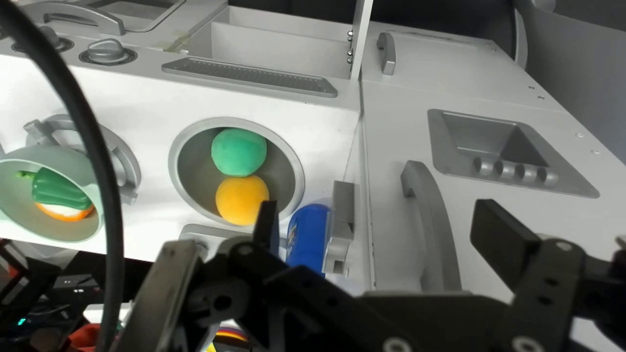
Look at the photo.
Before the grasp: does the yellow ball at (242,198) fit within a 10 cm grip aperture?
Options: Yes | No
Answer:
Yes
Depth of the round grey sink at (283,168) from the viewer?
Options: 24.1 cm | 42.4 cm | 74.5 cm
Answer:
42.4 cm
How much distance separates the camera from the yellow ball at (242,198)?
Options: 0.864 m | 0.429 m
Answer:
0.429 m
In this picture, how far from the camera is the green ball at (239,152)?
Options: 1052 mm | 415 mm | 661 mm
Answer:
415 mm
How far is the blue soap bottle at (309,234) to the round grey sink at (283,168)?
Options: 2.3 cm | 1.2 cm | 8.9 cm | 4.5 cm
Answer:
8.9 cm
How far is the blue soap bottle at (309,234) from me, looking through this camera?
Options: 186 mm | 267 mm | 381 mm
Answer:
381 mm
